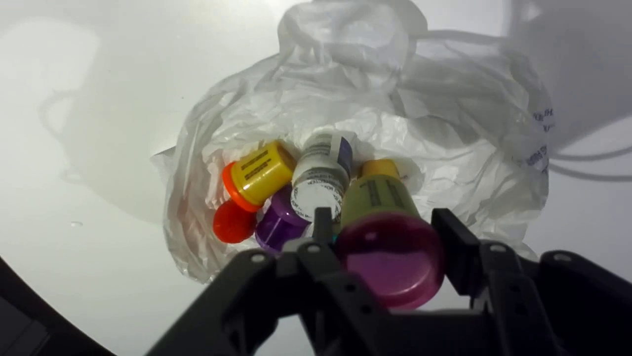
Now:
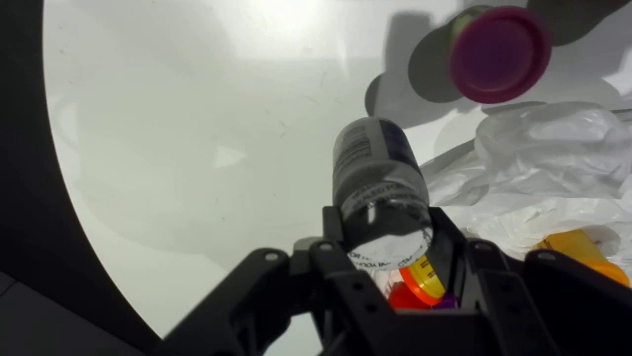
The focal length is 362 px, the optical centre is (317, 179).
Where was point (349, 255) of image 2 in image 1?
moved
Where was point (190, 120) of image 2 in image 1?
out of view
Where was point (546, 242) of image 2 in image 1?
[365, 167]
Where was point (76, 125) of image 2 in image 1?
out of view
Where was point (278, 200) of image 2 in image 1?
[114, 80]
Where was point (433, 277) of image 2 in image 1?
[252, 180]
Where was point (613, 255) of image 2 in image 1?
[418, 195]
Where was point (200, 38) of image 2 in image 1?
out of view
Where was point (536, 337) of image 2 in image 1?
on the gripper
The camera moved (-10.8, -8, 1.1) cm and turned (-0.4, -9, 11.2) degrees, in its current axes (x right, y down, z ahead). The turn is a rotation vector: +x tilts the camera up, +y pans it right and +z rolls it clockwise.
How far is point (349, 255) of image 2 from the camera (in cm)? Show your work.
Same point in image 1: it moved, so can't triangulate
Depth by eye: about 16.0 cm
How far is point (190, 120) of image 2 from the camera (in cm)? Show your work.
Same point in image 1: out of view, so can't triangulate
Depth by eye: about 30.7 cm
